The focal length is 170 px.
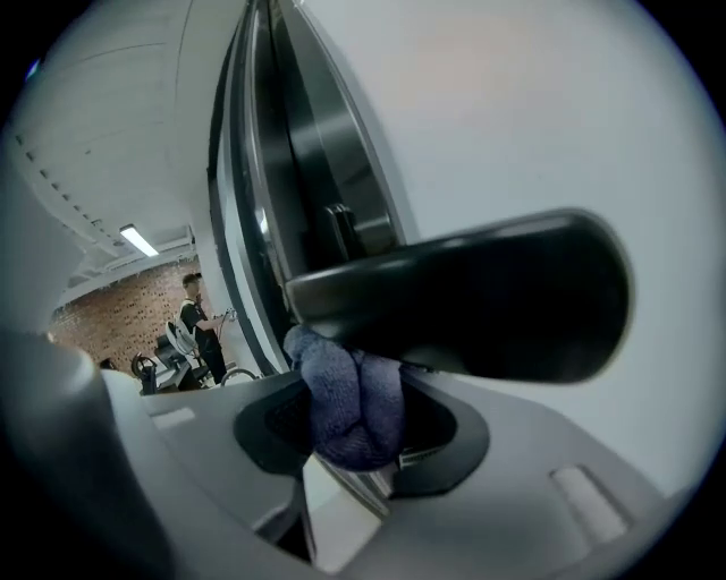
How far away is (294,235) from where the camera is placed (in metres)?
0.131

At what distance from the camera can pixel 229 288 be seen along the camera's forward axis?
4.679 ft

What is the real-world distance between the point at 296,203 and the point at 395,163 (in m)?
0.082

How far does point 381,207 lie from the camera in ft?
0.341

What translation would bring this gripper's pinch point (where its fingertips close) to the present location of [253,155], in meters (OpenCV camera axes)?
(-0.092, -0.170, 0.012)

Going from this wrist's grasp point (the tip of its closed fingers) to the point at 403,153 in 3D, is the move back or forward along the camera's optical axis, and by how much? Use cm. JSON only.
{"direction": "back", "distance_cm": 2.1}

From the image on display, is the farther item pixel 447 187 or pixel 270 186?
pixel 270 186

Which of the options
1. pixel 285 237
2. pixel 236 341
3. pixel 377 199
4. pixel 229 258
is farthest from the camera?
pixel 236 341

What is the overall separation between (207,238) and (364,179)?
308.6 cm

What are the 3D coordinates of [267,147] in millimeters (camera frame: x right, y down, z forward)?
(-85, -122, 117)

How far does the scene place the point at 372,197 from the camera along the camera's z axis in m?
0.103

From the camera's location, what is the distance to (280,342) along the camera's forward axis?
0.523 feet

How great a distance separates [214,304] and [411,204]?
9.908ft

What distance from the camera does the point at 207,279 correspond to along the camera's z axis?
2.038 metres

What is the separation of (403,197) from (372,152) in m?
0.036

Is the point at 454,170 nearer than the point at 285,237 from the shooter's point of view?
Yes

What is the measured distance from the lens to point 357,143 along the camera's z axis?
0.303ft

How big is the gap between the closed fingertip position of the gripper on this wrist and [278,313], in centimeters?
9.6

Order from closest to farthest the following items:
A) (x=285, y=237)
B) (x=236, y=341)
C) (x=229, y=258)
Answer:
(x=285, y=237)
(x=229, y=258)
(x=236, y=341)

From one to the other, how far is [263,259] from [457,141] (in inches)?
6.83

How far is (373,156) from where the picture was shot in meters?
0.092

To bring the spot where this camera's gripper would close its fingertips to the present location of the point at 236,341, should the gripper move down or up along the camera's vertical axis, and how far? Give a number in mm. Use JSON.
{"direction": "down", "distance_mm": 851}

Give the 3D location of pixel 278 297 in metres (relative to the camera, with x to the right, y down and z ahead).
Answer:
(-0.083, 0.013, 0.159)

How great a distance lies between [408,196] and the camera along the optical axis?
0.303 feet

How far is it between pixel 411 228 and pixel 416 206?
0.042 ft

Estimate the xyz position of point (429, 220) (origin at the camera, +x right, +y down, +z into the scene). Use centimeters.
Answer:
(3.7, -3.5, 8.9)

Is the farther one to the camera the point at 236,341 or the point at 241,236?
the point at 236,341
